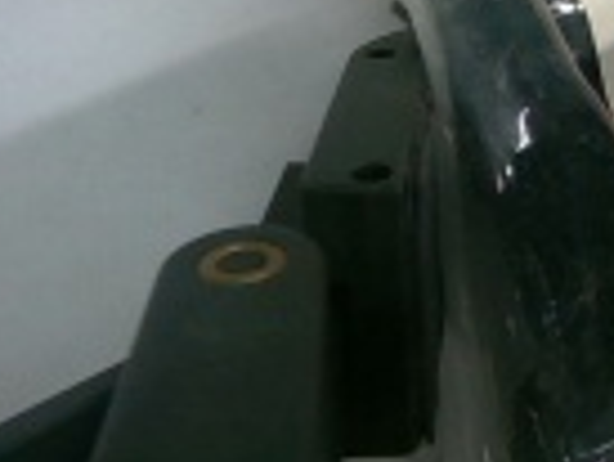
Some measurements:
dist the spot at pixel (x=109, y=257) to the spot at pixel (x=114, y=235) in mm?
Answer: 2 millimetres
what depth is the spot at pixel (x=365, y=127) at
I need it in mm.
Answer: 80 millimetres
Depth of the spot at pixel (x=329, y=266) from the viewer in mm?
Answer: 75 millimetres
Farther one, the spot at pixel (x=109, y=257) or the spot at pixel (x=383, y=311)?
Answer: The spot at pixel (x=109, y=257)
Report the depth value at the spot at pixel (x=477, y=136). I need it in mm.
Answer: 85 millimetres
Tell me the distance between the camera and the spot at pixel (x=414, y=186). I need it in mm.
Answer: 77 millimetres
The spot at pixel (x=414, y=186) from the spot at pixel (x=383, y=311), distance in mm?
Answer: 10 millimetres
